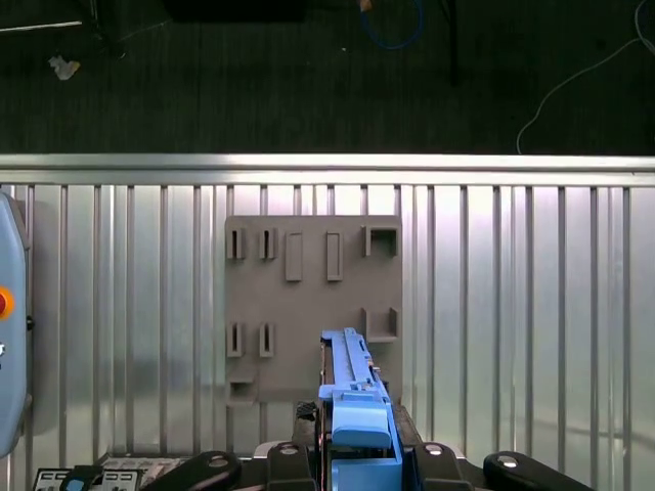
**Question:** Find which of pixel [105, 386] and pixel [317, 34] lies farther from the camera.
**Answer:** pixel [317, 34]

**Question:** Find which of pixel [285, 246] and pixel [116, 476] lies farther from the camera.
**Answer:** pixel [285, 246]

**Question:** Can you tell how far pixel [297, 277] is from the camera, in cm? A rough figure will do. Leave out the unit.
**Answer:** 46

**Question:** i need the depth for pixel [591, 278]
[cm] A rough figure will do. Leave out the unit.
**Answer:** 49

**Question:** depth from camera for pixel [487, 226]
[cm] A rough figure will do. Leave out the unit.
**Answer:** 49

